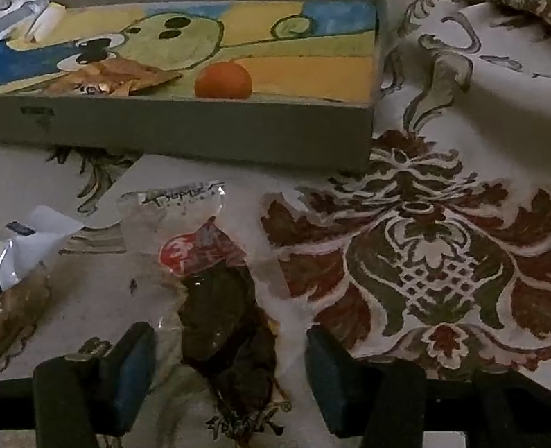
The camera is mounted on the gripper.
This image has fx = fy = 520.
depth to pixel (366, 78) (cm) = 34.3
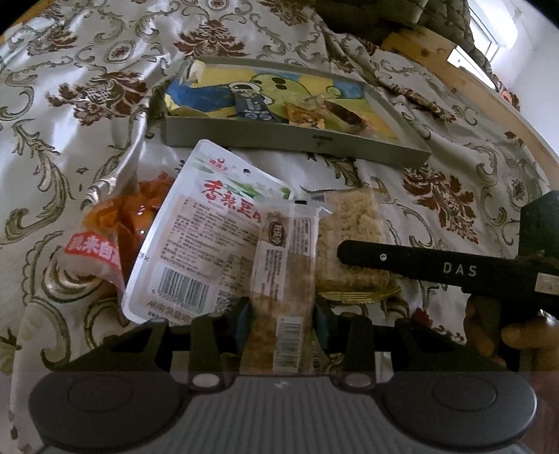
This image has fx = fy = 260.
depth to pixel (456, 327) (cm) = 21.5
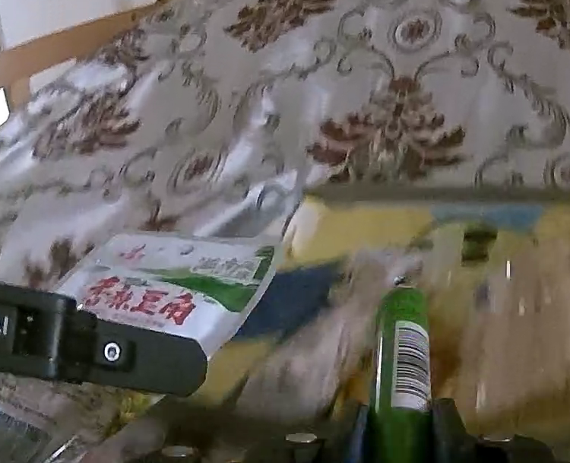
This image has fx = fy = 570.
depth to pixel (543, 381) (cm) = 20.0
